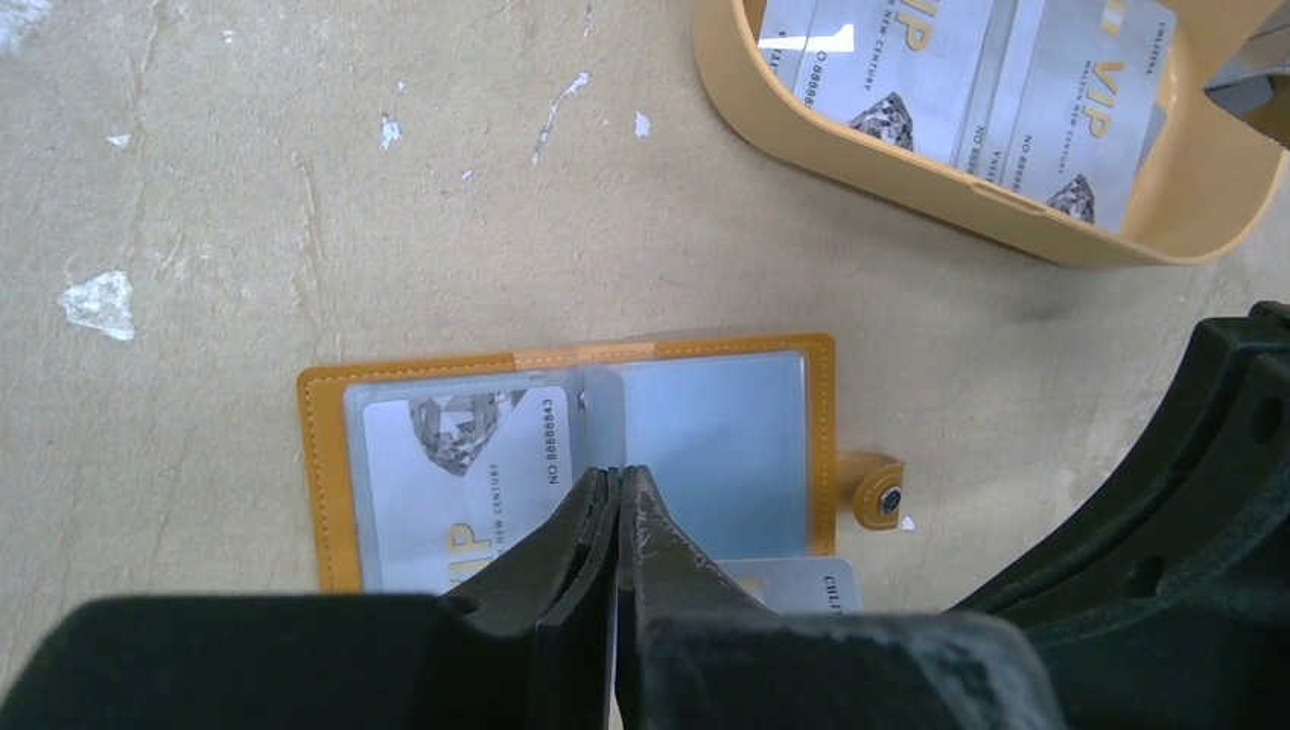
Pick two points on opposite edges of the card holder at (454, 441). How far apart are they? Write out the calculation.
Real size ≈ 15.8 cm
Edges: (310, 484), (835, 444)
Size in pixels = sqrt((835 - 310)^2 + (484 - 444)^2) = 527 px
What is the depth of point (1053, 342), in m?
0.242
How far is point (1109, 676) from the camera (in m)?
0.122
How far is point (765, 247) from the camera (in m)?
0.209
